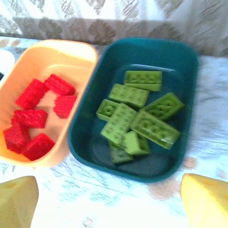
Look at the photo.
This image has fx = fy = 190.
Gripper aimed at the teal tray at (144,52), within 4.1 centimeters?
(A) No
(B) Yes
(A) No

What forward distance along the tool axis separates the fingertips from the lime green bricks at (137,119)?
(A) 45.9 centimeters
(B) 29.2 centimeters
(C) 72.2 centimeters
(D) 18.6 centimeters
(D) 18.6 centimeters

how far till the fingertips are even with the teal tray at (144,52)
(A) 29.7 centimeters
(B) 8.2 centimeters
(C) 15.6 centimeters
(A) 29.7 centimeters

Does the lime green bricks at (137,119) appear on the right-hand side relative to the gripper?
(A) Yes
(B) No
(A) Yes

